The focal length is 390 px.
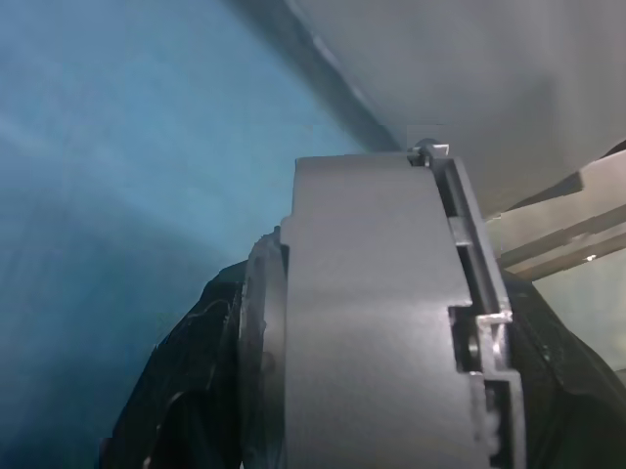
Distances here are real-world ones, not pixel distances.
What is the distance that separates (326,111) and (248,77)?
12.7 centimetres

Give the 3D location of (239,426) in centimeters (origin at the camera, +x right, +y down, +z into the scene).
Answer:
(-1.4, 3.5, 6.9)

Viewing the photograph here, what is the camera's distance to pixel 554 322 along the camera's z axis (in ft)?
0.224

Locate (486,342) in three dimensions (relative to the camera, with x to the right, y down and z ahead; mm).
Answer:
(29, 18, 65)

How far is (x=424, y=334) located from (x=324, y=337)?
0.053ft

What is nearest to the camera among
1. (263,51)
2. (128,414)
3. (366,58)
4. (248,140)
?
(128,414)

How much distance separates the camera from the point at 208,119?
21.2cm

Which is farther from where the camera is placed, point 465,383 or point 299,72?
point 299,72

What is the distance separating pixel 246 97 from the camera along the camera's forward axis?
0.260m

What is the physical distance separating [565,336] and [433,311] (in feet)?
0.080

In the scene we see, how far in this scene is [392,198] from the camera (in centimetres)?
7.7

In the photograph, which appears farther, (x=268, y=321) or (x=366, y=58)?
(x=366, y=58)

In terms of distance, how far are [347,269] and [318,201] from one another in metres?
0.016

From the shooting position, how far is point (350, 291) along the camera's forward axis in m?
0.065

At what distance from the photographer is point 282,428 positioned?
0.065 metres

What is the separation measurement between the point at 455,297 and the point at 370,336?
16mm

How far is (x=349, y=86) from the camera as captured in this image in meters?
0.523

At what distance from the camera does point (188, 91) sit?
0.678 ft

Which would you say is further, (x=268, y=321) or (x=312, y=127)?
(x=312, y=127)

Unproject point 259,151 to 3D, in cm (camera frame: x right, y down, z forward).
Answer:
(-3.5, -5.3, 24.2)

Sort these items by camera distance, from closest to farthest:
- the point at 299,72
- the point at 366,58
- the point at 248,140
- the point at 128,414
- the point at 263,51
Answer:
the point at 128,414, the point at 248,140, the point at 263,51, the point at 299,72, the point at 366,58

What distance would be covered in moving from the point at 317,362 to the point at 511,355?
0.034 metres

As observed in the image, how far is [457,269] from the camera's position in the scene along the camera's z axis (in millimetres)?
67
